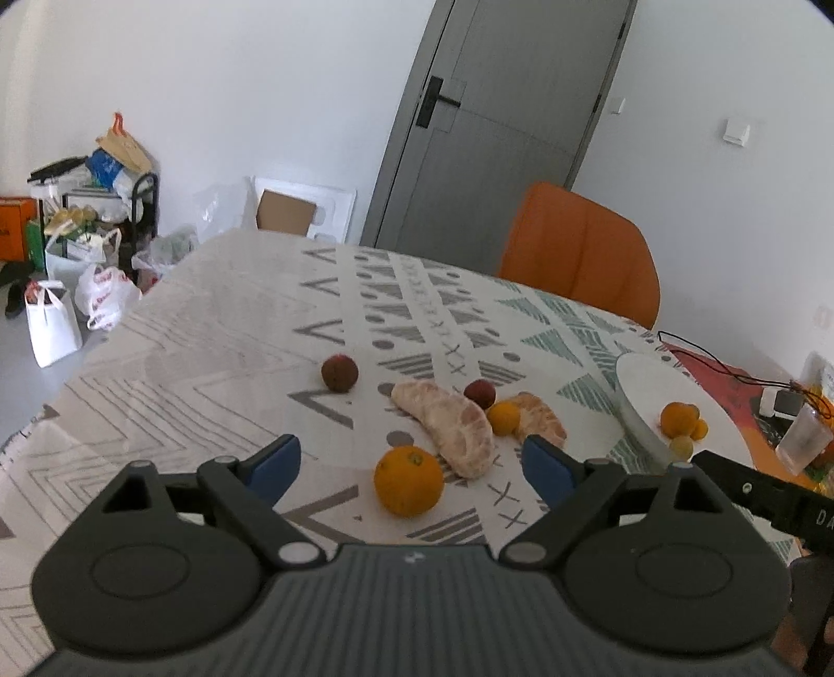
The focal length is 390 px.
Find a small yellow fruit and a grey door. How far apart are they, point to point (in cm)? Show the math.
Small yellow fruit: at (502, 418), depth ≈ 27.3 cm
Grey door: at (489, 130), depth ≈ 147.5 cm
Difference in the image plane ≈ 103.2 cm
Depth difference = 147.5 - 27.3 = 120.2 cm
Total distance = sqrt(difference in the image plane^2 + depth difference^2) = sqrt(103.2^2 + 120.2^2) = 158.4 cm
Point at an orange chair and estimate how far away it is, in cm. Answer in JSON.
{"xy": [579, 250], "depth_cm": 83.4}
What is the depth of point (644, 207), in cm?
119.6
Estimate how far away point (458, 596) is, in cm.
4.9
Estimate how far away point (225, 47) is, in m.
1.092
